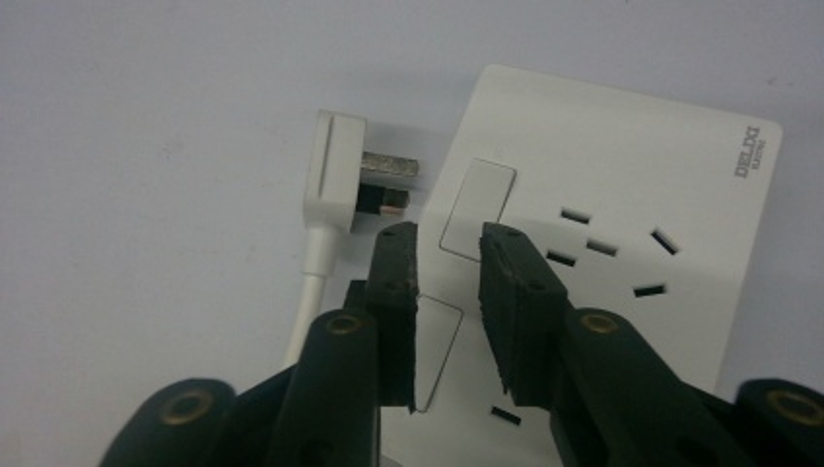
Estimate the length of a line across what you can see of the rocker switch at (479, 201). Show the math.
True size ≈ 2.8 cm
Opposite edges: (460, 253), (494, 164)
Apparent size = √((494 − 460)² + (253 − 164)²) = 95 px
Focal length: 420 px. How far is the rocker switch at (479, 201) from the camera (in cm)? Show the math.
Depth = focal length × true size / apparent size = 420 × 2.8 / 95 = 12.4 cm
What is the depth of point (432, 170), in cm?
15.5
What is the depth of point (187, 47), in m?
0.200
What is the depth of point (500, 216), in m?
0.120
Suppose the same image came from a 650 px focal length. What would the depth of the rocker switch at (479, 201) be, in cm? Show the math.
Depth = focal length × true size / apparent size = 650 × 2.8 / 95 = 19.2 cm
